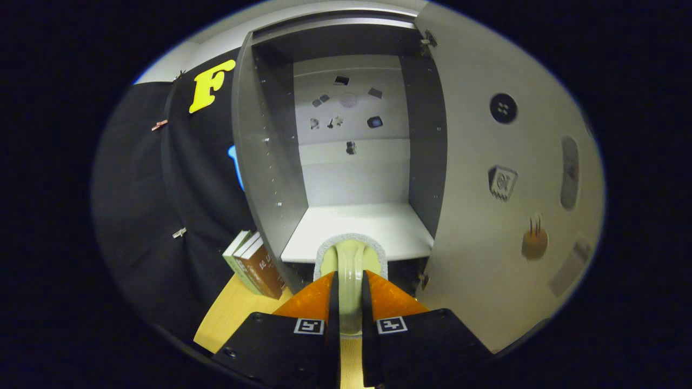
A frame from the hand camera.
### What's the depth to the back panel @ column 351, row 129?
I'd estimate 19.7 in.

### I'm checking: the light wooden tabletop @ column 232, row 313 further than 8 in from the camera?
Yes.

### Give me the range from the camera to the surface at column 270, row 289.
About 19.3 in.

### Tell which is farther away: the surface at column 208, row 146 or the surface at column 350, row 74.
The surface at column 208, row 146, I'd say.

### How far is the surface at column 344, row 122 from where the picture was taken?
It's about 19.3 in away.

